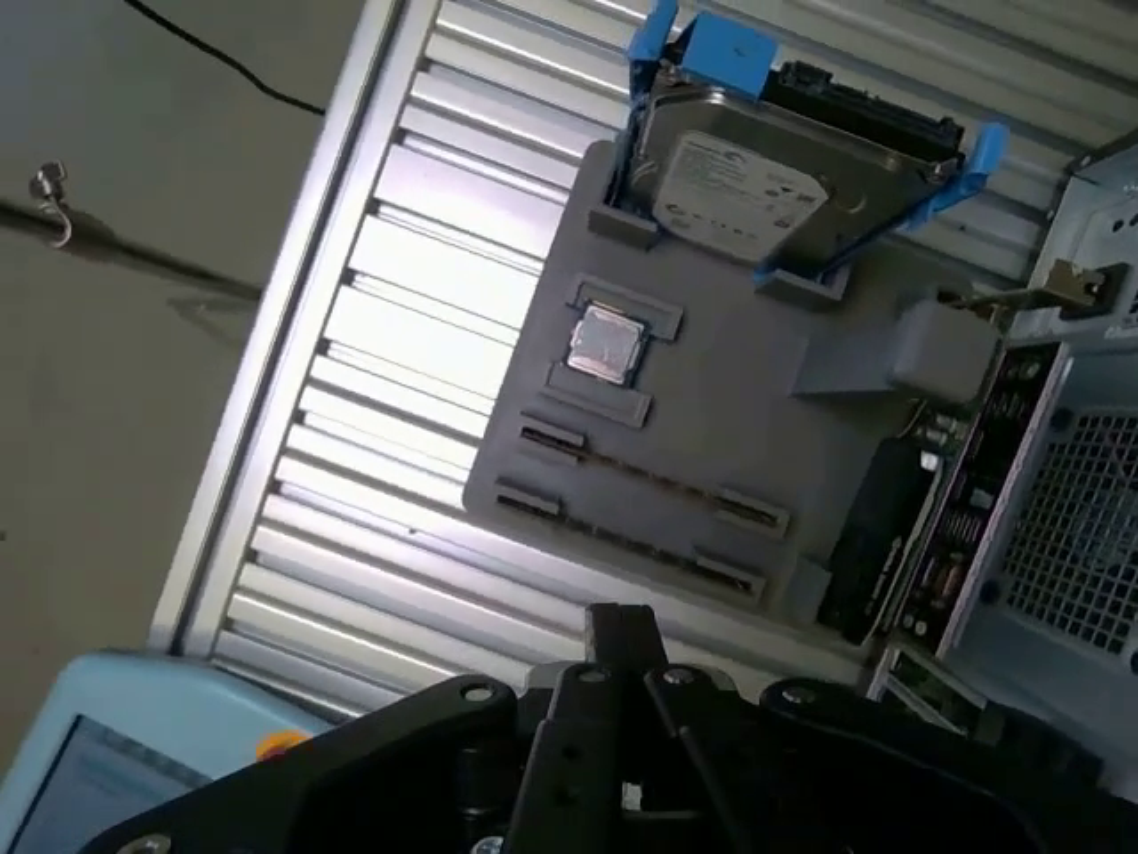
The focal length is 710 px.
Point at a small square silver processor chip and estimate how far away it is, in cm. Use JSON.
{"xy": [607, 346], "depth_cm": 35.4}
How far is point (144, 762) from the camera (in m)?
0.35
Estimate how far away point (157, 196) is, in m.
1.16
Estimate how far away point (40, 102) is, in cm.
113.9
